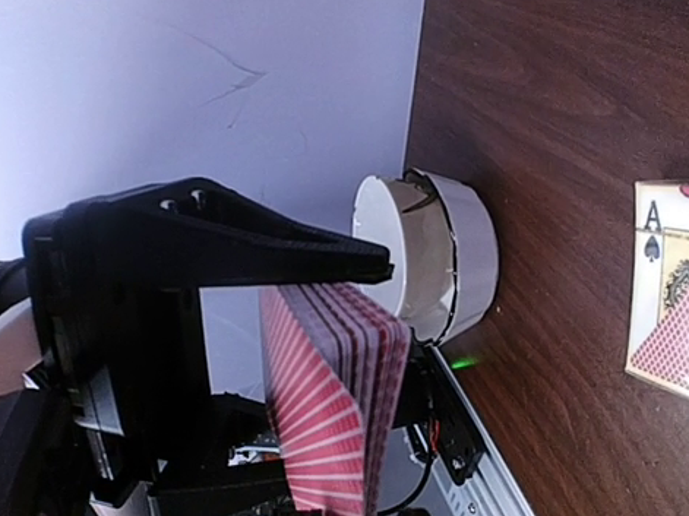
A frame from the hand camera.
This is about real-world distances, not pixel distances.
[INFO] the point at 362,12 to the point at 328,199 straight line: 21cm.
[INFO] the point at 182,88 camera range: 46cm.
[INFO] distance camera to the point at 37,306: 13cm.
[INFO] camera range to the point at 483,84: 34cm.
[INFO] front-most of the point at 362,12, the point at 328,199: The point at 362,12.
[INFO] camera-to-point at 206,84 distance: 46cm.
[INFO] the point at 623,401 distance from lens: 24cm.
